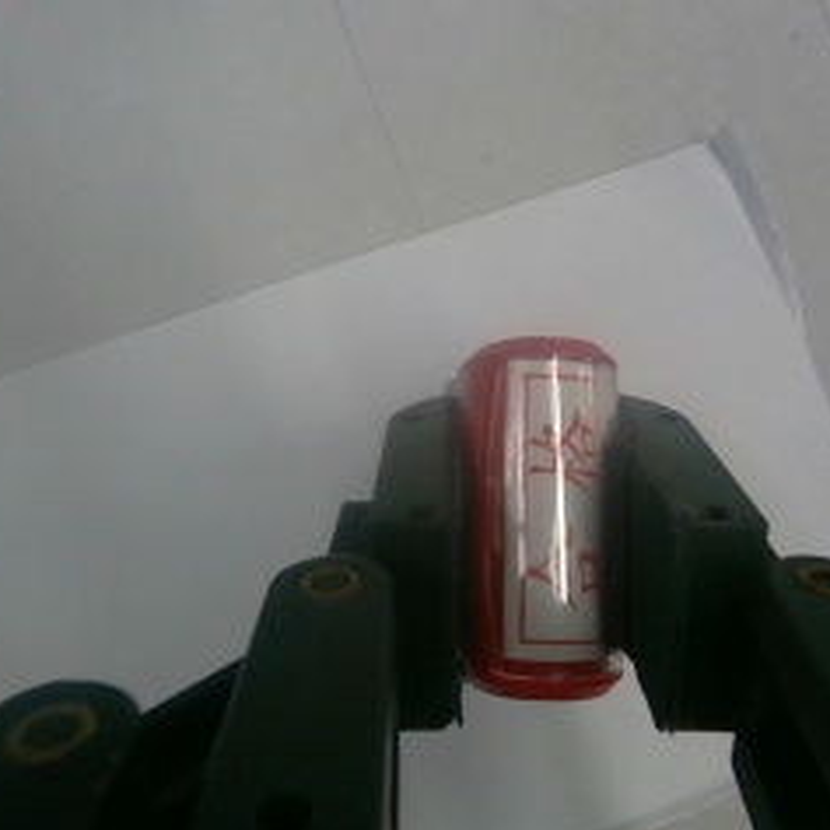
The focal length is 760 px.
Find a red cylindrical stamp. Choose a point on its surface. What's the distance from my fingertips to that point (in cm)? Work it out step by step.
Where the fingertips would meet: pixel (524, 463), depth ≈ 11.2 cm
Red cylindrical stamp: pixel (541, 397), depth ≈ 9.3 cm
Forward = object depth − fingertip depth = 9.3 − 11.2 = -1.9 cm
Right of the fingertips ≈ 0.0 cm
Down from the fingertips ≈ -0.9 cm
Distance = √(forward² + right² + down²) = √((-1.9)² + 0.0² + (-0.9)²) = 2.1 cm
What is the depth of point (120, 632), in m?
0.125
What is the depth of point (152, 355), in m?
0.132
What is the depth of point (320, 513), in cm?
13.0
